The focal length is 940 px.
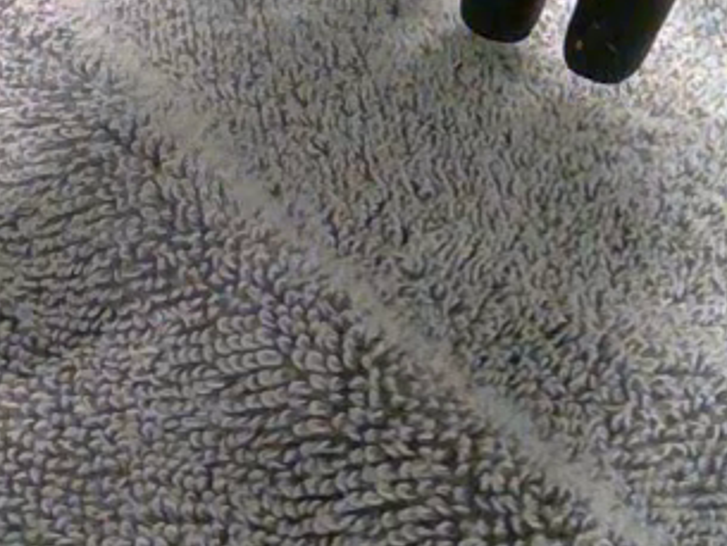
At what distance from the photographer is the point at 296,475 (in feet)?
0.321

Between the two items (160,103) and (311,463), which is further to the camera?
(160,103)

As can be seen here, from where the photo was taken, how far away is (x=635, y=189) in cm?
15.8

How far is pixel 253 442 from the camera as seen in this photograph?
99 millimetres

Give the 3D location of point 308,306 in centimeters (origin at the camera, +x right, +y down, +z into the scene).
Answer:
(-0.7, 0.4, 11.6)

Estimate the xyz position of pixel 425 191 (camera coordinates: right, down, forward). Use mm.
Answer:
(9, -12, 142)

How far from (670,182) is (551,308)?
45 millimetres

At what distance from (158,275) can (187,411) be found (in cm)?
2.0

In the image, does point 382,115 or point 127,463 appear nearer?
point 127,463

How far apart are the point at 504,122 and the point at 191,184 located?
6.0 centimetres

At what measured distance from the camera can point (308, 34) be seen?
164 millimetres

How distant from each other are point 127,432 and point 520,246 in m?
0.067

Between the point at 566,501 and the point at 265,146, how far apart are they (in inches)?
2.53

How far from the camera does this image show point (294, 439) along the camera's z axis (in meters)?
0.101

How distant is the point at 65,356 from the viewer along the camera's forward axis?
99 mm

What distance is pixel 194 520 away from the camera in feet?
0.296

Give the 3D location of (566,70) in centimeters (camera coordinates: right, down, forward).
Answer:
(3.6, -3.7, 18.0)

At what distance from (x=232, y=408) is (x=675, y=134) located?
0.108 metres

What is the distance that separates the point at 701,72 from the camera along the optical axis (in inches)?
7.70

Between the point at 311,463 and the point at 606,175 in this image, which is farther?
the point at 606,175

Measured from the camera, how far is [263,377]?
0.345 feet
